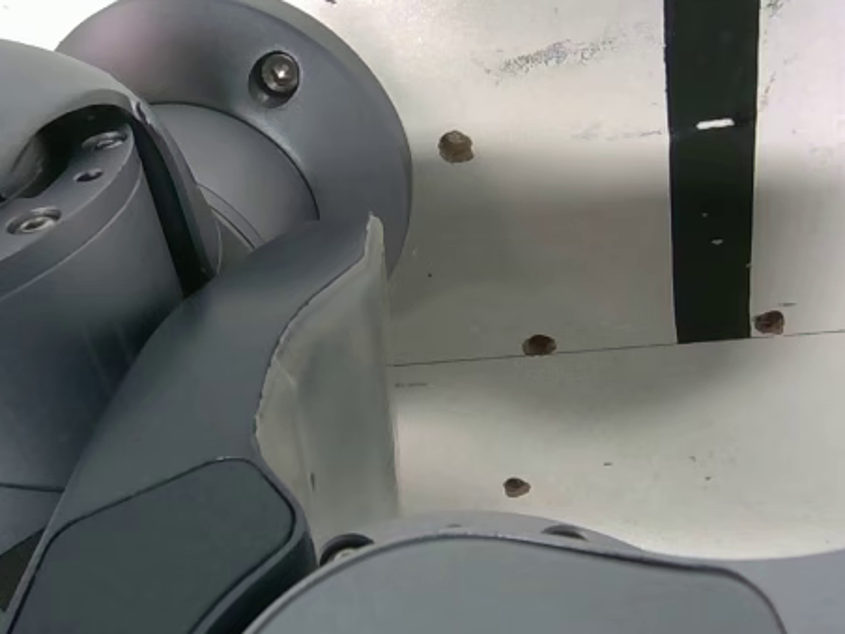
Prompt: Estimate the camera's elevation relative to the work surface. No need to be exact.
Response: 7 inches.

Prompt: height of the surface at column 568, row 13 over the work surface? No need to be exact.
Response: 0 inches.

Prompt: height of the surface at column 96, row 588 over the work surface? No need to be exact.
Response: 6 inches.

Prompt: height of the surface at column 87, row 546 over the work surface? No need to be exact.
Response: 5 inches.

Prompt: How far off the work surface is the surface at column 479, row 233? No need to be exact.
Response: 0 inches.

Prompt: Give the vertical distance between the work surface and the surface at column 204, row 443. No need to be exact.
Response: 5 inches.

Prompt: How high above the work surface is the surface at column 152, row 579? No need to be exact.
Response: 6 inches.

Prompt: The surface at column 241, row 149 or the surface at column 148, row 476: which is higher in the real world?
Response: The surface at column 148, row 476.

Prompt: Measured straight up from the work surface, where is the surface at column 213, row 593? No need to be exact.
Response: 6 inches.

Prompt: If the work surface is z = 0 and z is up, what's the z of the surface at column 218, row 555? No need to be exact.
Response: 5 inches.

